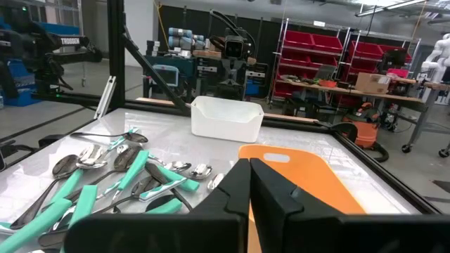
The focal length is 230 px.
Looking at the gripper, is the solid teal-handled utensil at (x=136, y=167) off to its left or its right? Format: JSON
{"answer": "left"}

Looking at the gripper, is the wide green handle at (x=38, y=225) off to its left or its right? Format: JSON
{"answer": "left"}

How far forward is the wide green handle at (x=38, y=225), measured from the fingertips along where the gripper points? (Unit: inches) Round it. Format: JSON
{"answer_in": 4}

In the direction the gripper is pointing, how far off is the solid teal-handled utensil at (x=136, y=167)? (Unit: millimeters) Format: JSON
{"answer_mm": 246}

